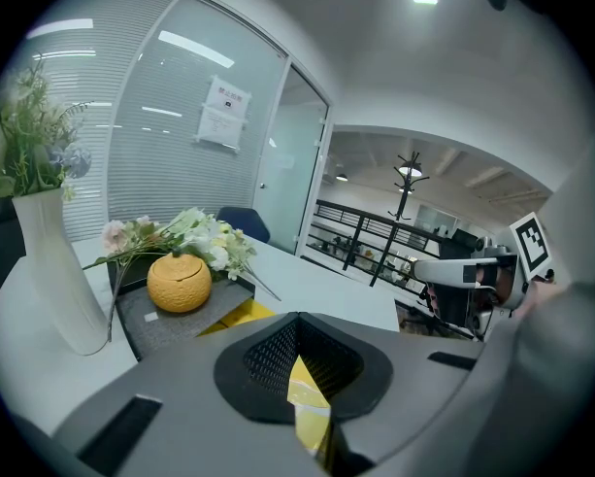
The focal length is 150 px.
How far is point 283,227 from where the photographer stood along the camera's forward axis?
2.245 metres

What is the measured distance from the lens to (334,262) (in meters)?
2.372

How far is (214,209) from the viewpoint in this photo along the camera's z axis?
3.435ft

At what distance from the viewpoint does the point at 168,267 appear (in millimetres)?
158

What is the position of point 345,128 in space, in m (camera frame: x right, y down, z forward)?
(0.692, -1.605, 1.796)

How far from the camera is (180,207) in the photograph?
2.698 feet

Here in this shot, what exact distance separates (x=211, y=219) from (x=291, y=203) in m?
1.902

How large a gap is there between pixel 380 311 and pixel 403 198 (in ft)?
4.604

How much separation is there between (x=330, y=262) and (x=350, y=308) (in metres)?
2.043

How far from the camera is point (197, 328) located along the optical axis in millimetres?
155

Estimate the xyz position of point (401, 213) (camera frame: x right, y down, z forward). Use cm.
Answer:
(107.2, -26.3, 132.1)

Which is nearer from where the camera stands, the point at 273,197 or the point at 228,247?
the point at 228,247

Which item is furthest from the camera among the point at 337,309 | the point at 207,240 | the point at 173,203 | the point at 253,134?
the point at 253,134

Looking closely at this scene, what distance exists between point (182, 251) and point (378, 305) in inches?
19.33

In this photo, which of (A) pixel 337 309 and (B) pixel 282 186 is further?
(B) pixel 282 186

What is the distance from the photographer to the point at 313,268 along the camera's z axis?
1.747 ft

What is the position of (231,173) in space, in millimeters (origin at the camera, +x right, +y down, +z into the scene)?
(-526, -521, 1058)

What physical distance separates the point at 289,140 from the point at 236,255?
203.3 centimetres

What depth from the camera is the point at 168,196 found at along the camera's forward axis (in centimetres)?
73.7

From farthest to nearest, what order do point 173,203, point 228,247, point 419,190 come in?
point 419,190 → point 173,203 → point 228,247

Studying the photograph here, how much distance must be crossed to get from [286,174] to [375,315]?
204.1 centimetres

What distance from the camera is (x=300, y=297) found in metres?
0.362

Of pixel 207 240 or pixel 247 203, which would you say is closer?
pixel 207 240
